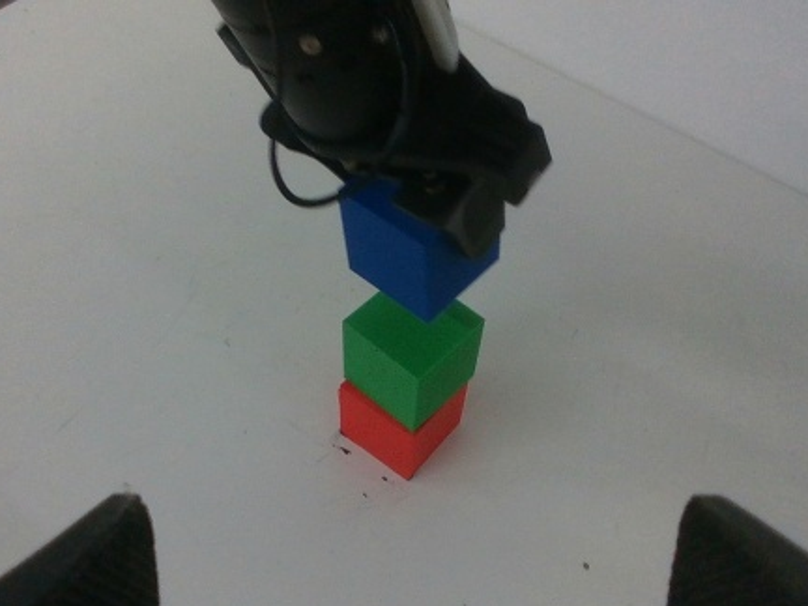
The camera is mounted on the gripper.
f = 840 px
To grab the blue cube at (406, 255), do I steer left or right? Going by the photo, right.
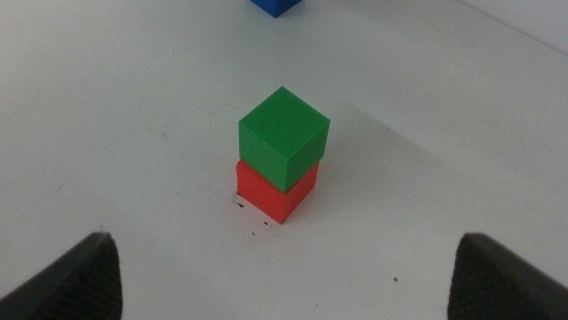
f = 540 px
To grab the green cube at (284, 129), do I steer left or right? Going by the photo, right.
